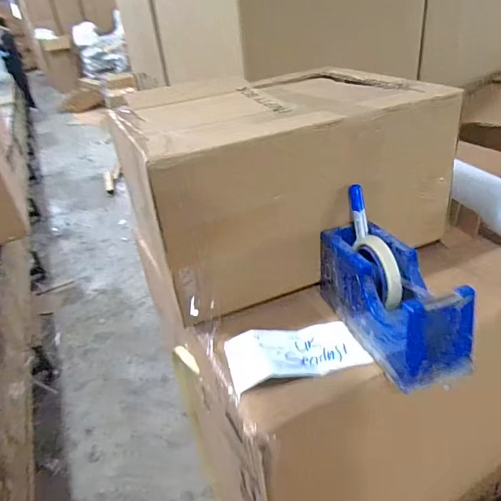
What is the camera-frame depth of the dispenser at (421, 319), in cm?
48.4
